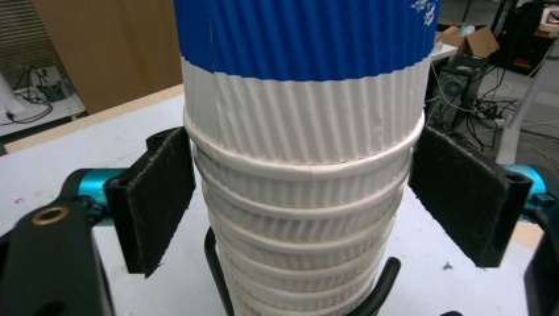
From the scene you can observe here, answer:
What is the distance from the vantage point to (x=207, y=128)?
0.067 meters

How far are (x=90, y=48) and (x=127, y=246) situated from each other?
1819 millimetres

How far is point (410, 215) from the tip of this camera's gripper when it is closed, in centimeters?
25.2

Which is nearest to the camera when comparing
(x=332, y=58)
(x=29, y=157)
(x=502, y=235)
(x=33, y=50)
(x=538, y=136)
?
(x=332, y=58)

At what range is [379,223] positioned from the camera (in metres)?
0.081

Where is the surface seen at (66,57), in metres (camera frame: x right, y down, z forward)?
(-1.099, -0.518, 1.468)

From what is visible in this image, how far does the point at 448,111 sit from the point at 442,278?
1.447 metres

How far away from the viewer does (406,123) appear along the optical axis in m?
0.067

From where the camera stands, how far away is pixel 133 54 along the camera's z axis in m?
1.632

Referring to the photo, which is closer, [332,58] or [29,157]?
[332,58]

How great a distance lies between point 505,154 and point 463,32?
117.9 centimetres

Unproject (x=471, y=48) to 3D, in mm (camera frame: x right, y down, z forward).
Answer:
(1314, -750, 1946)

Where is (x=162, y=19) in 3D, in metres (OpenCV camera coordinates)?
(-0.679, -0.807, 1.658)

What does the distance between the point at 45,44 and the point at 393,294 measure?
2.327 meters

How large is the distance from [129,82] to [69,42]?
33.5 cm

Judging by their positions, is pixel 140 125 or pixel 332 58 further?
pixel 140 125

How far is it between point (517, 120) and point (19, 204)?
6.134ft

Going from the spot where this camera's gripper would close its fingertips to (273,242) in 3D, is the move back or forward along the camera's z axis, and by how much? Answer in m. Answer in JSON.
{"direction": "back", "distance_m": 0.036}

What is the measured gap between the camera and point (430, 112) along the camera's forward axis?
150.4 cm

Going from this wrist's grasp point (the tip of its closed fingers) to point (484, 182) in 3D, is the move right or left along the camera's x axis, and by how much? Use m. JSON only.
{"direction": "right", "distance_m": 0.043}

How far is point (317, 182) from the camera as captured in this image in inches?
2.51

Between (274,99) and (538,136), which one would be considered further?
(538,136)

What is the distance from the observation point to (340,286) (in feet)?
0.303

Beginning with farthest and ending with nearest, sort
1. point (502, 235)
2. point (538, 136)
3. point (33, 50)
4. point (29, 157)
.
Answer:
point (33, 50) → point (538, 136) → point (29, 157) → point (502, 235)

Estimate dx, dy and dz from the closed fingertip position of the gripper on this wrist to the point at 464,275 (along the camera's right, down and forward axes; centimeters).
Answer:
(16.0, 10.1, 14.6)

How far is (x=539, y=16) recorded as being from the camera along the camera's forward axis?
203.2 centimetres

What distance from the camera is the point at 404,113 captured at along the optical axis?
0.065 m
